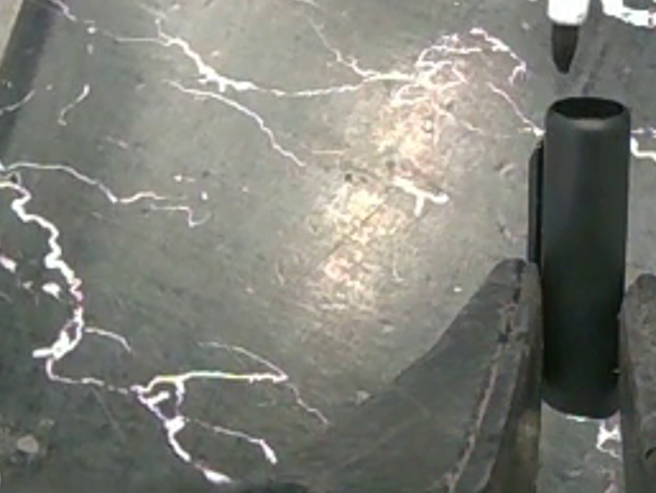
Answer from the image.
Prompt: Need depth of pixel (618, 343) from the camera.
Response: approximately 0.139 m

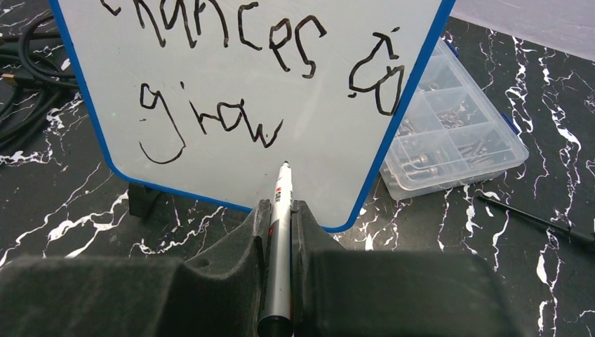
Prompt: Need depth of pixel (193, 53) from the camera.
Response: approximately 0.171 m

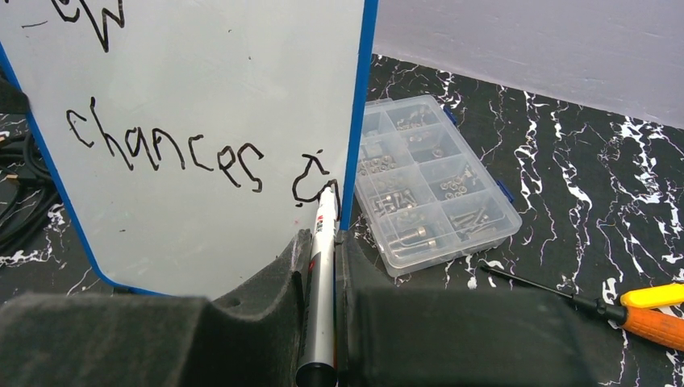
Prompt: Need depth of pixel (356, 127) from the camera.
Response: approximately 0.174 m

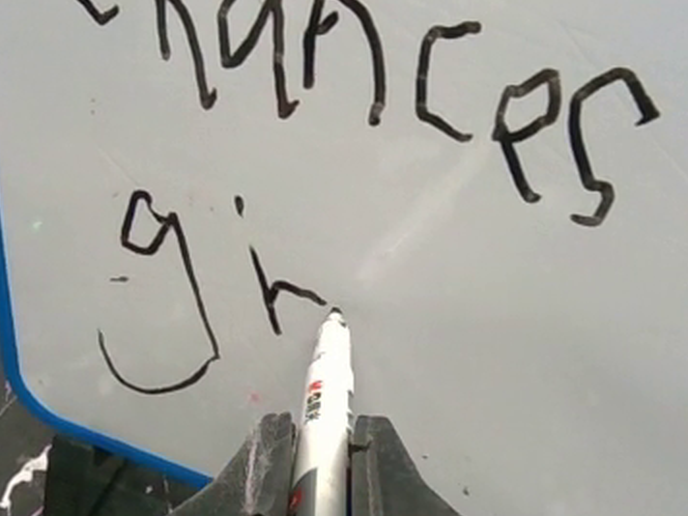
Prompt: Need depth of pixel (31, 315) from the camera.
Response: approximately 0.240 m

